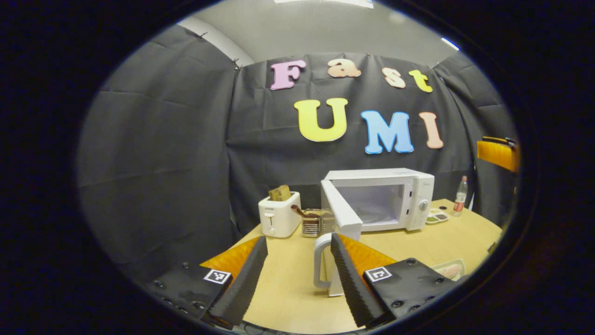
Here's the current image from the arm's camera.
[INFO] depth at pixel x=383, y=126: 83.3 centimetres.
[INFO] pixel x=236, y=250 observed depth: 10.0 centimetres.
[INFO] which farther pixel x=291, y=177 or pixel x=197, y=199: Pixel x=291, y=177.
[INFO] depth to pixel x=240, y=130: 95.8 centimetres.
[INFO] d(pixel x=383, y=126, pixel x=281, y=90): 78.3 centimetres.
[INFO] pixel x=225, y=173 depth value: 92.9 centimetres.
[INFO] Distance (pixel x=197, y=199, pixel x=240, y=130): 59.5 centimetres.
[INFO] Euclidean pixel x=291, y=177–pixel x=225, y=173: 44.9 centimetres.
